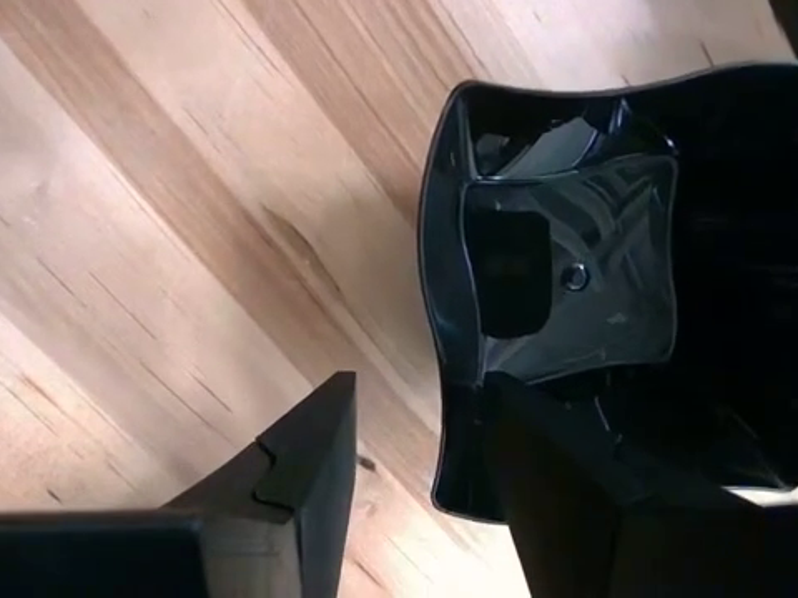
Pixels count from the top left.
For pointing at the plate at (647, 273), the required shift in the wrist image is up.
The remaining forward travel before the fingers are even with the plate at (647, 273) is 25 millimeters.
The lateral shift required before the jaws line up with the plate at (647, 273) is 53 millimeters right.
